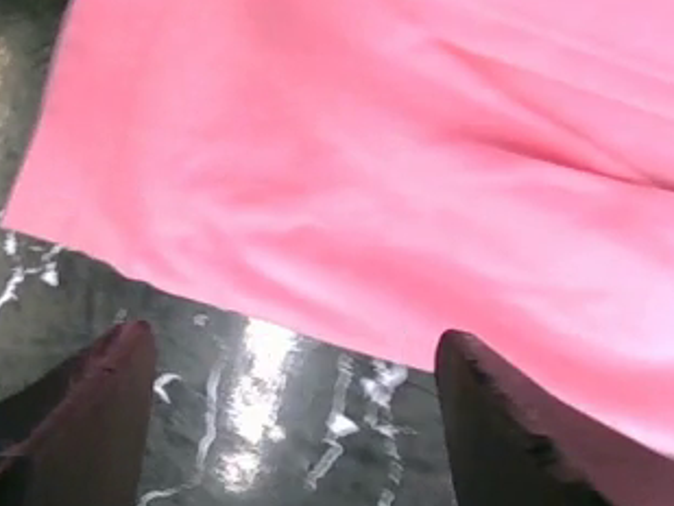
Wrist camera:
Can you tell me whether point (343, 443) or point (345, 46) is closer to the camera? point (345, 46)
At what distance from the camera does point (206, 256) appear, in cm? 24.0
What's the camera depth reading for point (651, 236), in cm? 25.6
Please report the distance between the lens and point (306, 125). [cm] 23.3
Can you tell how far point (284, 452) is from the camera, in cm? 27.0
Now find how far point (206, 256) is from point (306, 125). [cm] 4.6
